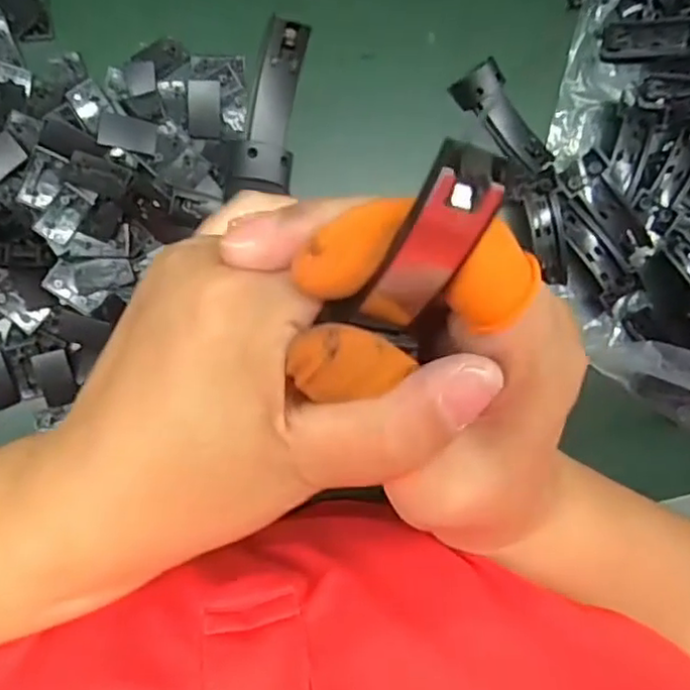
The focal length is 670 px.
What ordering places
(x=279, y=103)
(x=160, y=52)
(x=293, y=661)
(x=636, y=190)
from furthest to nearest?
(x=636, y=190), (x=160, y=52), (x=279, y=103), (x=293, y=661)

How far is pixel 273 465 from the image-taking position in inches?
6.41

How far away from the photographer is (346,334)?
14.5 centimetres

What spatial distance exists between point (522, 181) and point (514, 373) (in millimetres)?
207

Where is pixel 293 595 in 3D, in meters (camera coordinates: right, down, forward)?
(-0.016, 0.077, 0.206)

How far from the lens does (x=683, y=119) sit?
344 mm

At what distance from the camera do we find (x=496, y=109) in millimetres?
338

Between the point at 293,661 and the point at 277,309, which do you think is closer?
the point at 277,309

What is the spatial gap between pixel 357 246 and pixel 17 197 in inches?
8.41

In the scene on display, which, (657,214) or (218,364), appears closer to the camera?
(218,364)

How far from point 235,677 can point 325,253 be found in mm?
121

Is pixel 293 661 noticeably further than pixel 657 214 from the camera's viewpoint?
No

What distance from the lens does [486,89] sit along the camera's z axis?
1.088 feet

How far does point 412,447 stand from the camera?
0.480 ft

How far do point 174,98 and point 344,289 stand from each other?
8.31 inches

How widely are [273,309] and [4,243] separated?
7.92 inches

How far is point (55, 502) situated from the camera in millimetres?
170

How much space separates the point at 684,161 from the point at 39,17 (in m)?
0.32

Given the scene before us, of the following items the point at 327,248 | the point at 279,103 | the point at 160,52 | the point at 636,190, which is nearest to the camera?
the point at 327,248

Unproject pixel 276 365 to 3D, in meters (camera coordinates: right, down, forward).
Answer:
(-0.015, 0.005, 0.151)

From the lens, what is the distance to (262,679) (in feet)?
0.60

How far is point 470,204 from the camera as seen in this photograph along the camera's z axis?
133 mm

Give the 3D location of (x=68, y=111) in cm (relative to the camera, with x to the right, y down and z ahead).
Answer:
(-12.6, -10.6, 30.4)
